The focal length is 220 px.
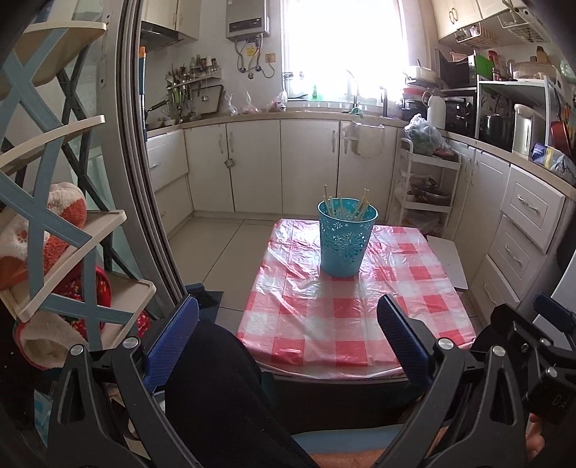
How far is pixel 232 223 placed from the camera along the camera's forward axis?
5.427 ft

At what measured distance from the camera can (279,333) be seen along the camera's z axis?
38.0 centimetres

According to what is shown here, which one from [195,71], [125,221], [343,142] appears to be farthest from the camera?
[195,71]

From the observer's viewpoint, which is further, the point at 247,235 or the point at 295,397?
the point at 247,235

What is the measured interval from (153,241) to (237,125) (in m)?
1.127

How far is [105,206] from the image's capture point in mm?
298

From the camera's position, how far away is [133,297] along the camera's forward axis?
1.138ft

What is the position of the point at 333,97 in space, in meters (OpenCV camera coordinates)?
(0.409, -1.173, 1.616)

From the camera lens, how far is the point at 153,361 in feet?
0.198

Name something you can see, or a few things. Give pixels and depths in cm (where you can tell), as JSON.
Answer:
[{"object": "table", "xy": [345, 374], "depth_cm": 30.8}, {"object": "teal cup", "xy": [346, 239], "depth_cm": 45.2}, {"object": "red-and-white checked tablecloth", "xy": [324, 317], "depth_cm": 41.6}, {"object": "shelf rack", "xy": [47, 223]}]

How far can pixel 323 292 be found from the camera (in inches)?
18.76

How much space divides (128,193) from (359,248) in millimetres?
508

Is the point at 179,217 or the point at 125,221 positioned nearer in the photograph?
the point at 125,221

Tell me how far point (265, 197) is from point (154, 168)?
2.578 feet

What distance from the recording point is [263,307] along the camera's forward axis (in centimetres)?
43.7

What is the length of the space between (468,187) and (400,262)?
0.848m

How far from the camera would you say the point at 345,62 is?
1.426 meters

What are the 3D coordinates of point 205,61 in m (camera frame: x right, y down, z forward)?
(-0.719, -1.526, 1.420)
